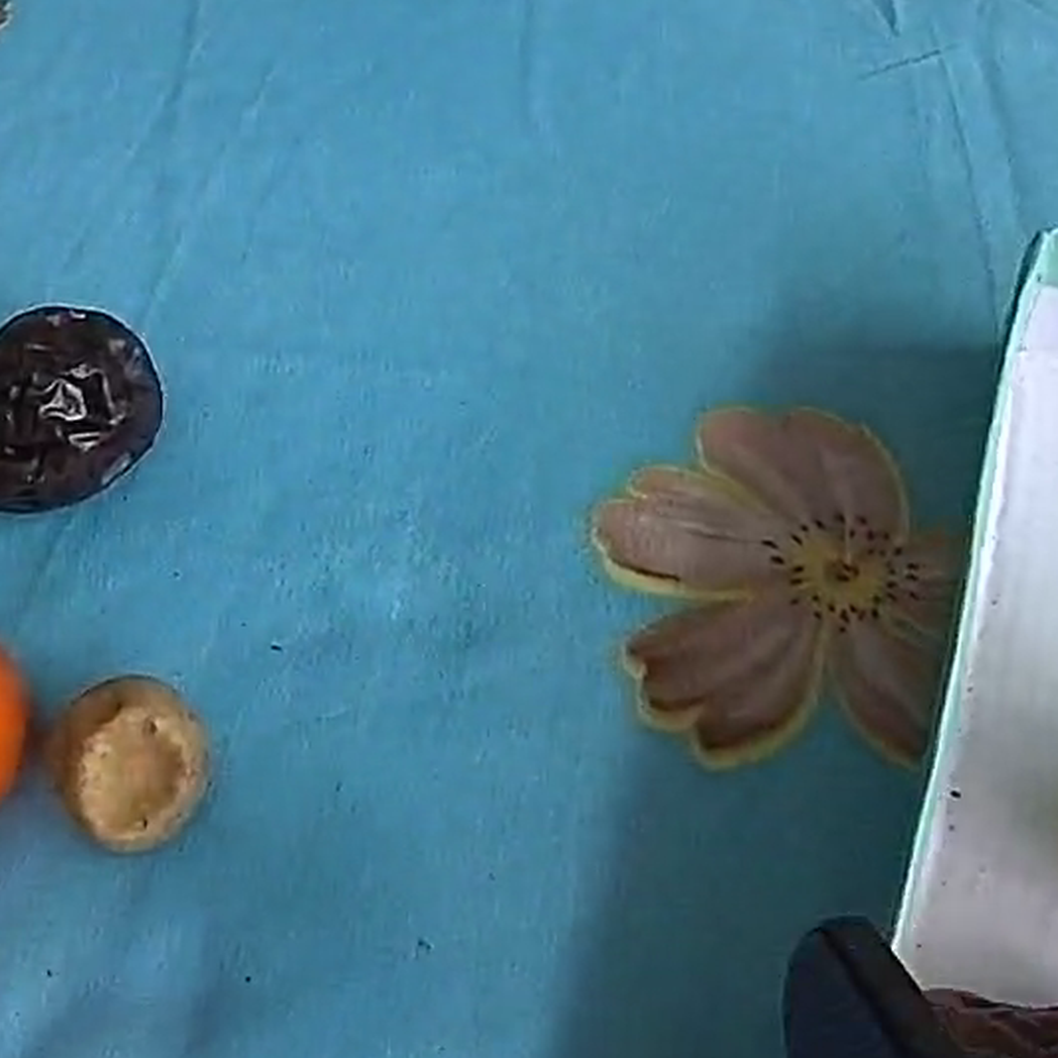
Operator: The small tan fruit seen at 133,759 or the dark wrinkled date: which is wider in real life?
Robot: The dark wrinkled date.
Operator: To be placed on the dark wrinkled date, does the small tan fruit seen at 133,759 have to go down or up in the frame?
Robot: Up.
Operator: State which way the dark wrinkled date must move sideways for it to be horizontally centred in the photo.
Robot: Right.
